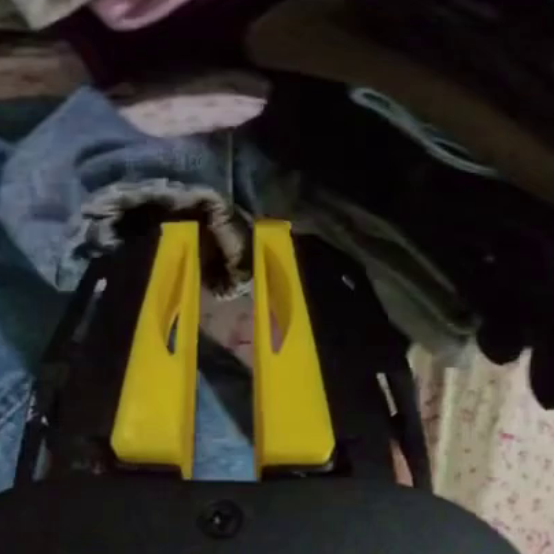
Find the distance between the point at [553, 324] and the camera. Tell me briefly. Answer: Looks like 184 mm.
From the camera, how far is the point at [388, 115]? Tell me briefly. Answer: Somewhere near 172 mm.
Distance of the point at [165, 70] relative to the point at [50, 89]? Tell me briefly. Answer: Estimated: 132 mm.
